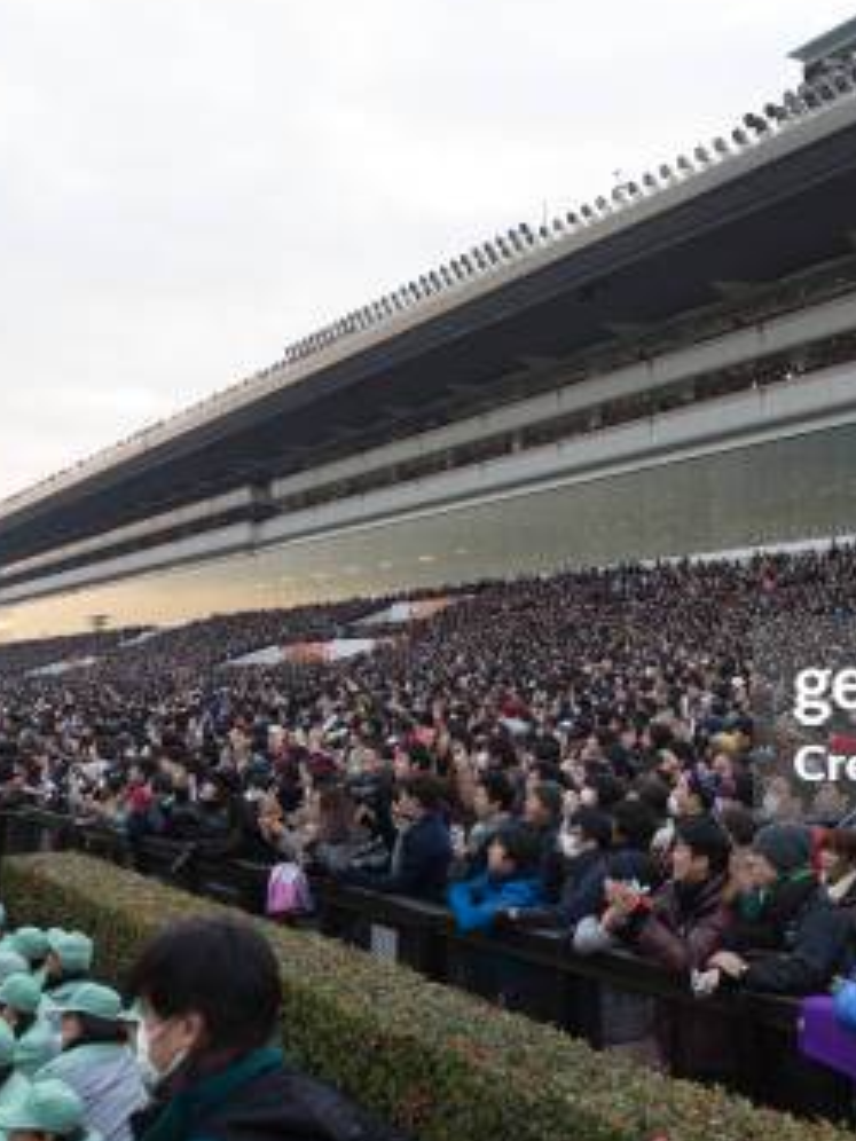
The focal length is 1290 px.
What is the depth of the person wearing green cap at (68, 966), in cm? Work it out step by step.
Endpoints: (51, 928), (50, 997)
Actual size ≈ 29.9 cm
Size in pixels = sqrt((51 - 50)^2 + (997 - 928)^2) = 69 px
Depth = focal length * actual size / size in pixels = 1290 * 29.9 / 69 = 559.0 cm
